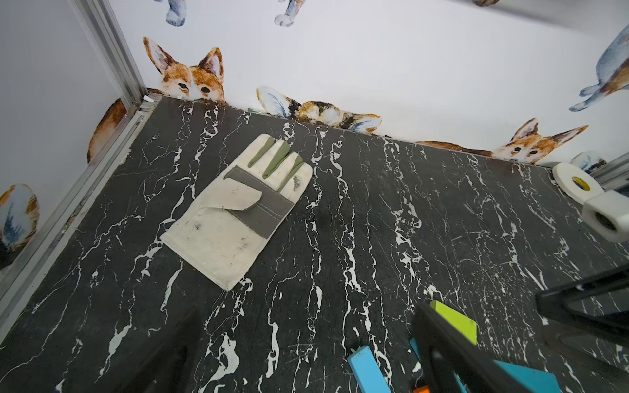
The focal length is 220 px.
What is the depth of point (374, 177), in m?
0.443
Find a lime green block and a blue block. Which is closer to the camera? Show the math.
Lime green block: at (466, 324), depth: about 30.8 cm
Blue block: at (361, 361), depth: about 26.3 cm
Compare the depths: 26.3 < 30.8
Closer: blue block
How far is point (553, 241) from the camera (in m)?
0.438
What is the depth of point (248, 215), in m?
0.346
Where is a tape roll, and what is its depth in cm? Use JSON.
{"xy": [566, 171], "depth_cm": 55.3}
